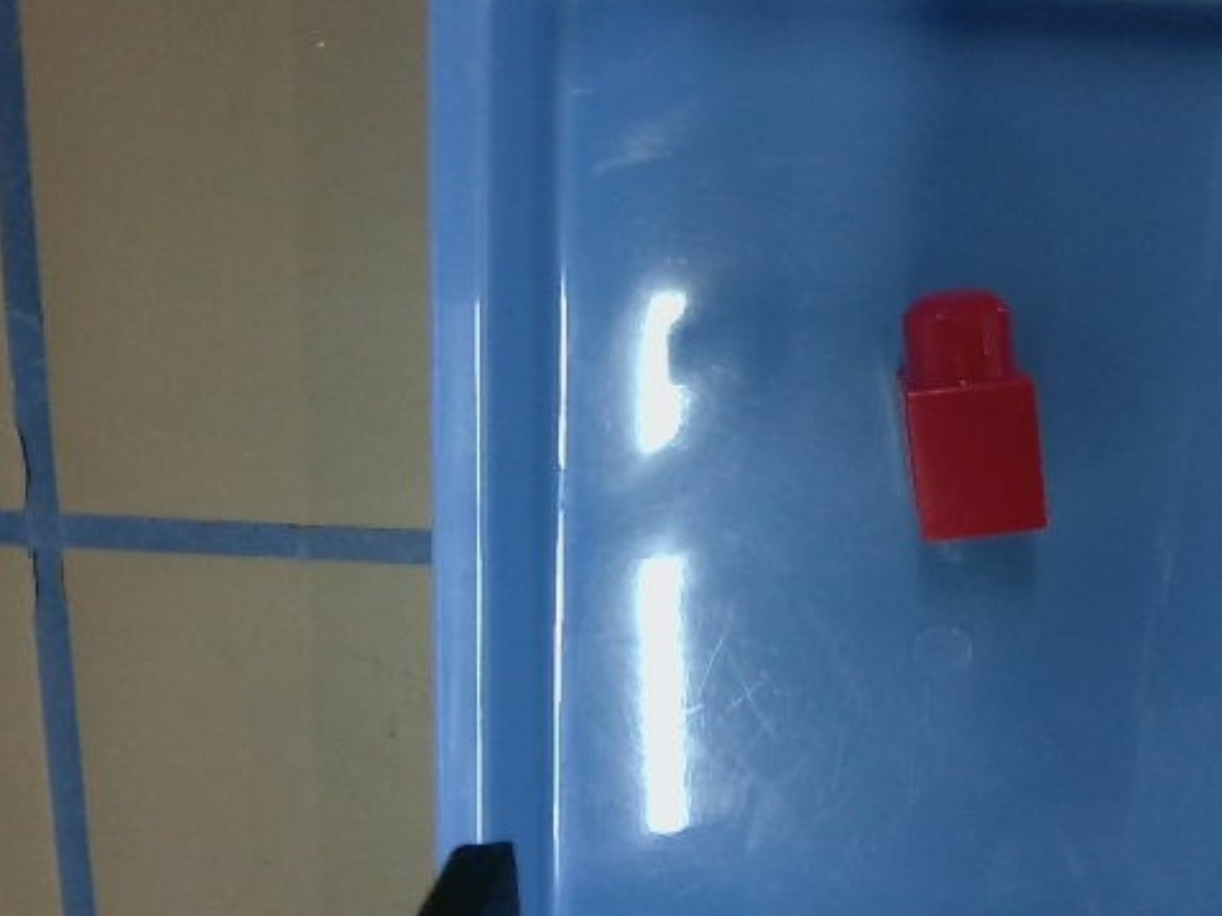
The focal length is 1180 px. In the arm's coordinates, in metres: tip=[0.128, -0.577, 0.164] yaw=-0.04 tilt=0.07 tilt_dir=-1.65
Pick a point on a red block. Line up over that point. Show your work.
Red block: at (968, 396)
Where the gripper would land: (832, 559)
Error right in the picture ~ 0.030 m
Error up in the picture ~ 0.046 m
Picture right, in the arm's axes = (cos(yaw), sin(yaw)) = (cos(-0.04), sin(-0.04)) = (0.999, -0.040)
Picture up, in the arm's axes = (-sin(yaw), cos(yaw)) = (0.040, 0.999)
Move = error right * picture right + error up * picture up = 0.030 * (0.999, -0.040) + 0.046 * (0.040, 0.999) = (0.032, 0.045) m
Target = tip + move = (0.128, -0.577) + (0.032, 0.045) = (0.160, -0.532) m
Length of the move = sqrt(0.032**2 + 0.045**2) = 0.055 m
Lined up to begin with (within 0.02 m)? 0.055 >= 0.02, so no
